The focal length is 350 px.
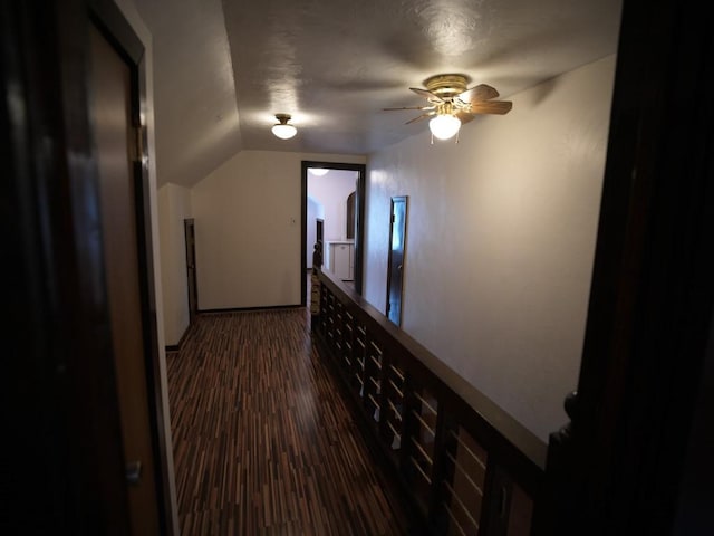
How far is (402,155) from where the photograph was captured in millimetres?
4535

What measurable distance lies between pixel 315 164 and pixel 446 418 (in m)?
4.83

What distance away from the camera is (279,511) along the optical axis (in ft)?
6.21

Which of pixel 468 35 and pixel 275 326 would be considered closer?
pixel 468 35

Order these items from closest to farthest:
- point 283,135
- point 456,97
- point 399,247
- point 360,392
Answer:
1. point 456,97
2. point 360,392
3. point 283,135
4. point 399,247

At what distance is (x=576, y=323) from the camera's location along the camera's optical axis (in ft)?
7.00

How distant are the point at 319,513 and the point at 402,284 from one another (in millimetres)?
3048

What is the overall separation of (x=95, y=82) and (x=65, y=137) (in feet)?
1.79

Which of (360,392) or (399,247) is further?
(399,247)

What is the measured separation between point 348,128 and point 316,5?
234 cm

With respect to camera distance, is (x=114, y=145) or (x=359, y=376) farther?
(x=359, y=376)

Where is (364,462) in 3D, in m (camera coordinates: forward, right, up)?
(2.29, 0.05, -1.27)

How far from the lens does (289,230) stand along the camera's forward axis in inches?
223

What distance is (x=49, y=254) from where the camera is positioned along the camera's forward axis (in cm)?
35

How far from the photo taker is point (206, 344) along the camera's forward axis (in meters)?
4.25

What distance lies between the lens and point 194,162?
12.5ft

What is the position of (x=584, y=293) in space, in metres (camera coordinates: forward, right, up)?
(2.06, 1.33, -0.15)

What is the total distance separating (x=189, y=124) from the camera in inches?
103

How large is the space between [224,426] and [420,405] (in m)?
1.60

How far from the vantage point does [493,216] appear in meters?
2.85

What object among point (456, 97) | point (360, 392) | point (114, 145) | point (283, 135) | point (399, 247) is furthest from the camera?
point (399, 247)

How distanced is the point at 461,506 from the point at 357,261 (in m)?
4.86

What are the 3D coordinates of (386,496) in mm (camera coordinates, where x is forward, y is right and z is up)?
(2021, 170, -1311)
